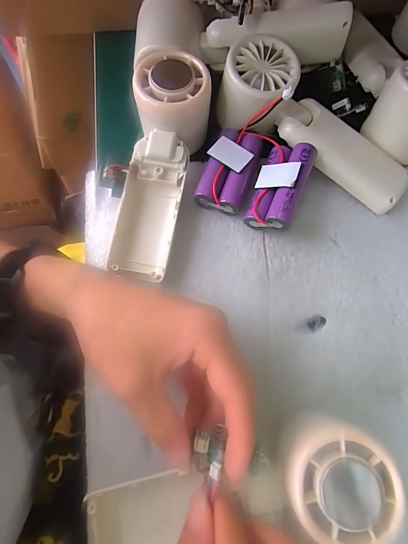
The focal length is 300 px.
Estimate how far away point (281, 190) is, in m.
0.212
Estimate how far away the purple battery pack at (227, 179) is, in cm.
23.5
